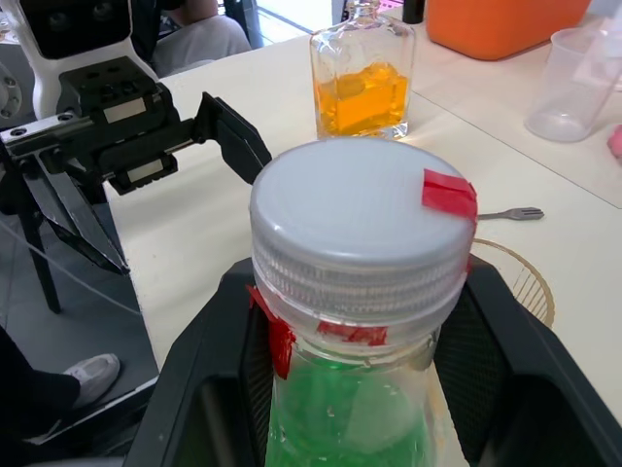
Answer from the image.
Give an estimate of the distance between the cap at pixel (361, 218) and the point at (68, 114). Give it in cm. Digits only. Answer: 16.4
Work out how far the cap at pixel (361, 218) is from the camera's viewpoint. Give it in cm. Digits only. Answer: 5.8
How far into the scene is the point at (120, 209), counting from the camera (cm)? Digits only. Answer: 37.6
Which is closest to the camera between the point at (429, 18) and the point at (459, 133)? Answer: point at (459, 133)
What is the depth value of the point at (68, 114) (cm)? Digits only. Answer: 16.6
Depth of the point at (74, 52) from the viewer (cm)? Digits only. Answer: 16.4
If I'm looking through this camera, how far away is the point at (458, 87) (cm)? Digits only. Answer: 50.0
